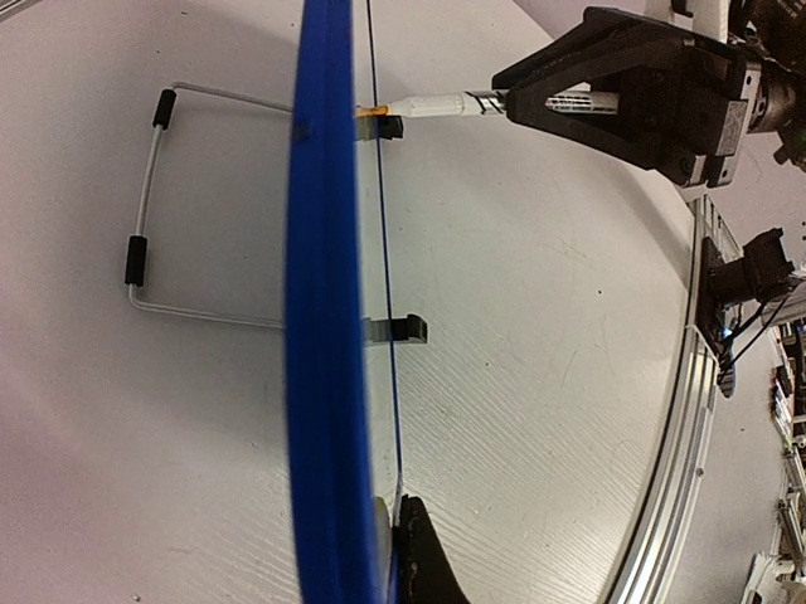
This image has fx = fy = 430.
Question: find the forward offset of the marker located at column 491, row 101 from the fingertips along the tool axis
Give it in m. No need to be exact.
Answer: 0.11 m.

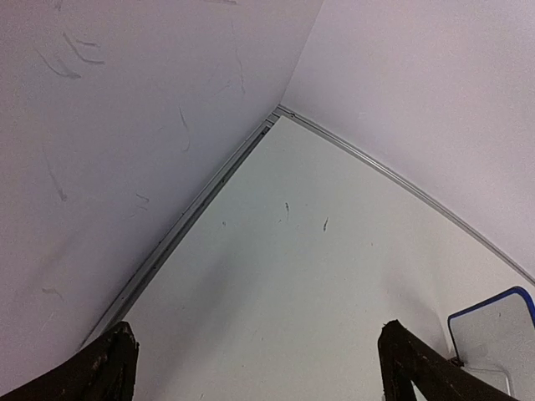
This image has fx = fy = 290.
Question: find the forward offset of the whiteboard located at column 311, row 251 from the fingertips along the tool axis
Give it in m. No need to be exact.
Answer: 0.25 m.

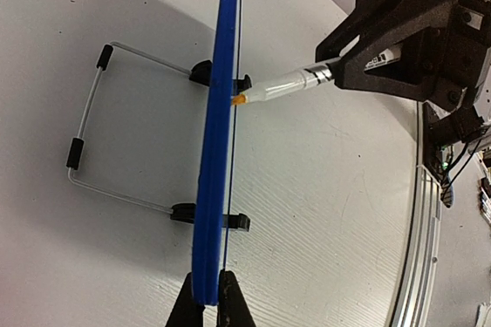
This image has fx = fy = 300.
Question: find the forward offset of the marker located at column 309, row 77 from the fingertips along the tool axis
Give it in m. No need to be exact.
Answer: 0.06 m.

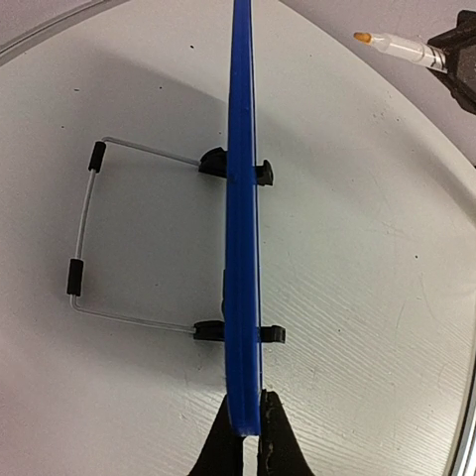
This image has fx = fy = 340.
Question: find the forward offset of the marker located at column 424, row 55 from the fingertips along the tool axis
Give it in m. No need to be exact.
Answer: 0.07 m.

